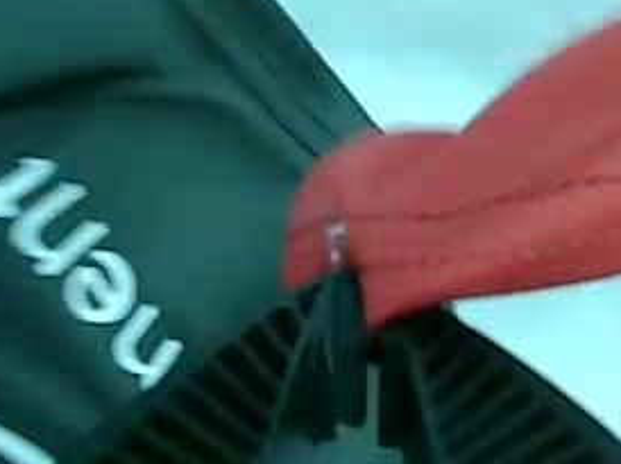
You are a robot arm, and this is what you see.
How far away does the spot at column 329, row 370 sit from the point where this was shot? (in m) Answer: about 0.123 metres
The spot at column 381, row 268 or the spot at column 48, row 53: which one is farther away from the camera? Answer: the spot at column 48, row 53
Distance of the spot at column 150, row 114 from the lens? (in m) Answer: about 0.196 metres
